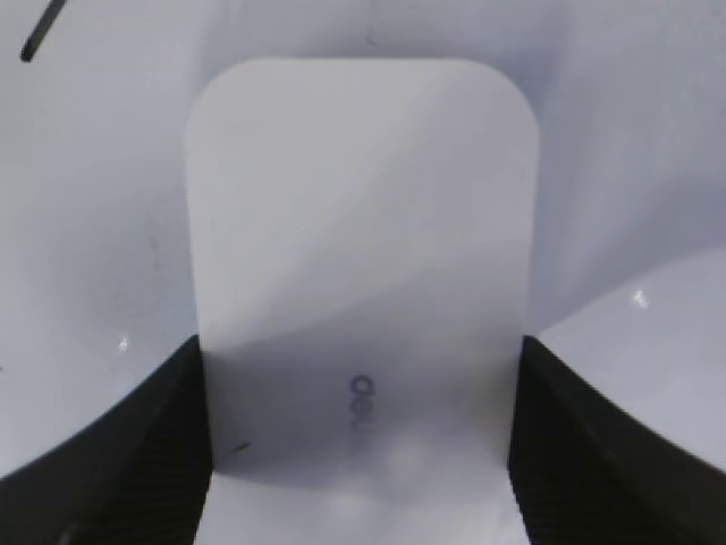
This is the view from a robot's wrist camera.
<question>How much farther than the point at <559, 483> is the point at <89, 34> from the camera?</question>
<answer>26 mm</answer>
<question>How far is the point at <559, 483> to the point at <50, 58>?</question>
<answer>124 mm</answer>
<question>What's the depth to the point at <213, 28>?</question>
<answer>112 mm</answer>
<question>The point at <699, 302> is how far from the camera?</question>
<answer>134 mm</answer>
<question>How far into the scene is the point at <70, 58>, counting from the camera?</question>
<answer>115 mm</answer>
